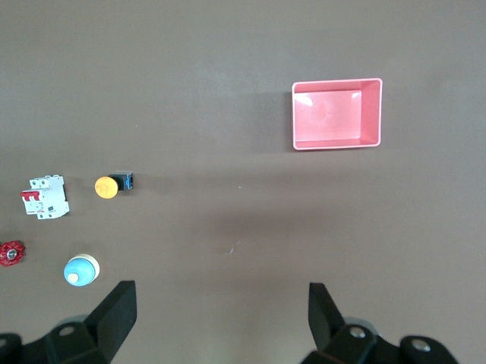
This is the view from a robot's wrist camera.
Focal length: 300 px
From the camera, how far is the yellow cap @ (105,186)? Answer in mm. 504 mm.
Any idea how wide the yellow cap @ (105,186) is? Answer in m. 0.039 m.
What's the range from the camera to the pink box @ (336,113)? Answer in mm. 546 mm.
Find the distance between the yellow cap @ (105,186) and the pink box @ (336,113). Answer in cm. 43.5 cm.
